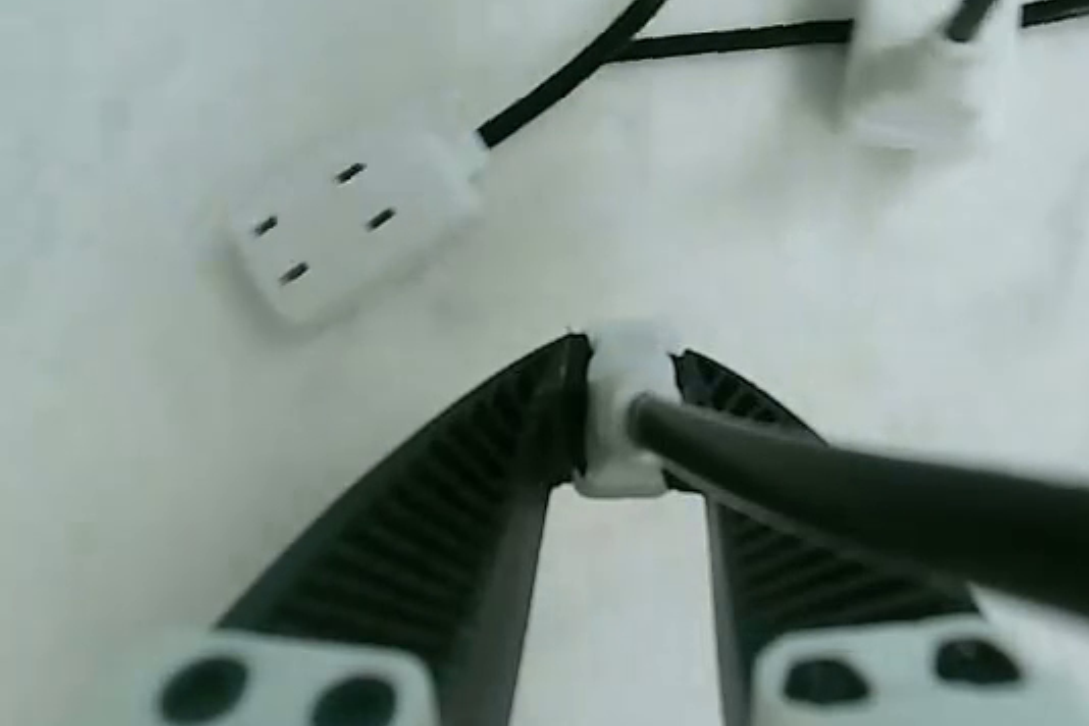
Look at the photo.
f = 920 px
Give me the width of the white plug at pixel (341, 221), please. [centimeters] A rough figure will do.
~4 centimeters.
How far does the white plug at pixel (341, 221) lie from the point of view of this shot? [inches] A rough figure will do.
~8 inches.
